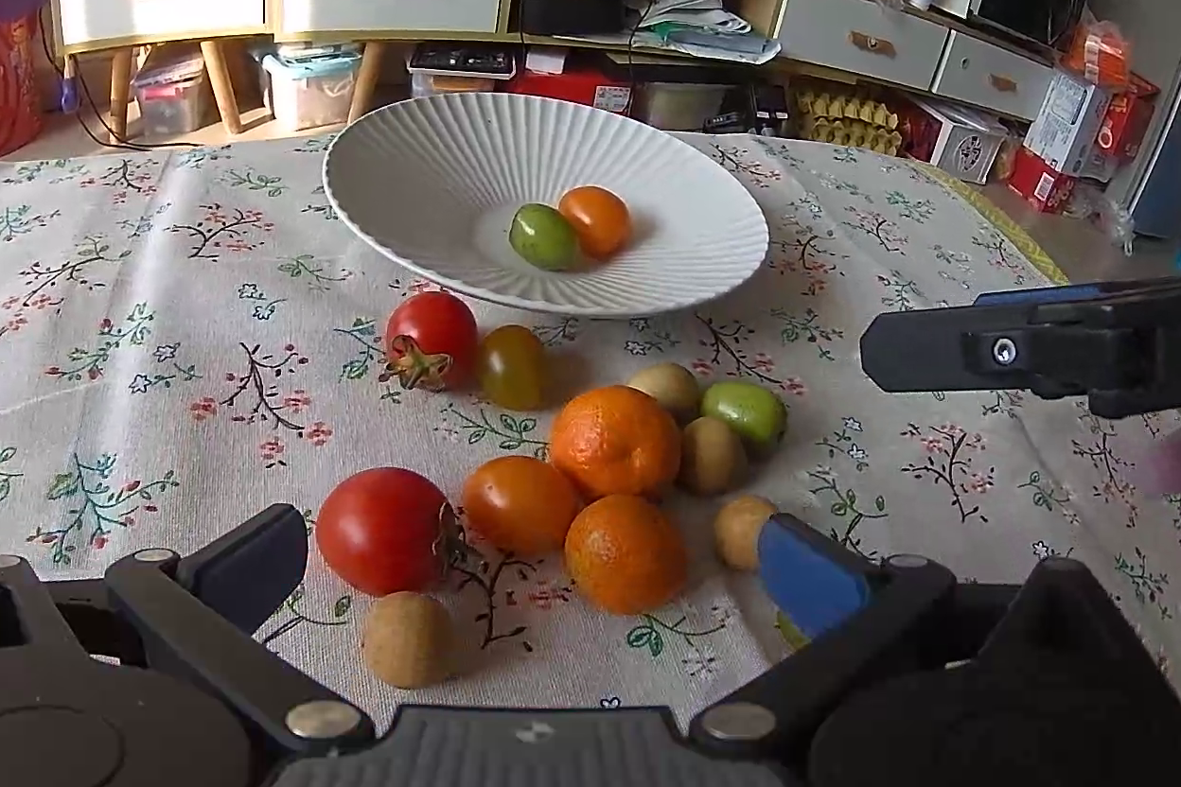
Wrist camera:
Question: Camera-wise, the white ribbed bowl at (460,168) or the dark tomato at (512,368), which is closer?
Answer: The dark tomato

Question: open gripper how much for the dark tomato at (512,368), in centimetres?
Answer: 2.4 centimetres

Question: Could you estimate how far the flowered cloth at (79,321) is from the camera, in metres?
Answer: 0.256 metres

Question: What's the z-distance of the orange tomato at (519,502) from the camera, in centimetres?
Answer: 20.3 centimetres

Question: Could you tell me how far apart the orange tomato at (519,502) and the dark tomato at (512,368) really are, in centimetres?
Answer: 6.1 centimetres

